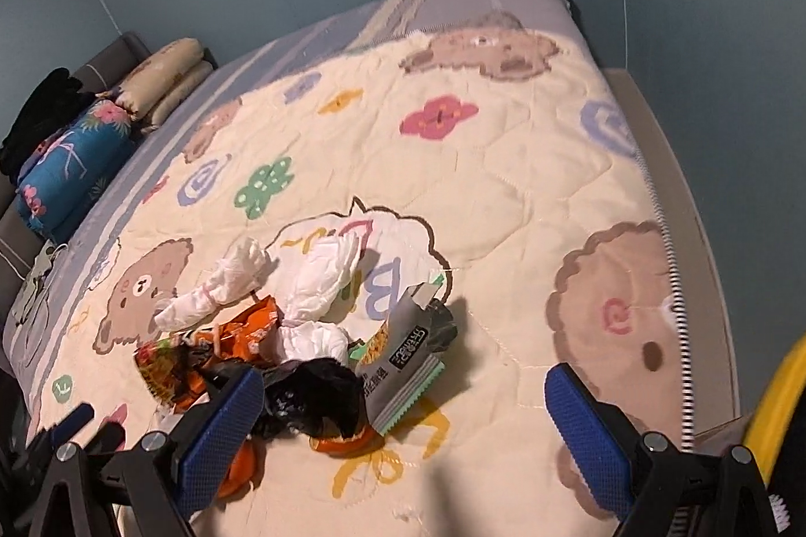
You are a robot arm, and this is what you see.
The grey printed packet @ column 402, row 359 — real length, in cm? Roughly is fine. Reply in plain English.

Along its longest axis, the grey printed packet @ column 402, row 359 measures 8 centimeters.

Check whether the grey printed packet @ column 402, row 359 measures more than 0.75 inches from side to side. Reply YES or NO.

YES

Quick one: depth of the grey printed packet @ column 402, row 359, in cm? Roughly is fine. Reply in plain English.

From where the picture was taken, the grey printed packet @ column 402, row 359 is about 18 centimeters away.

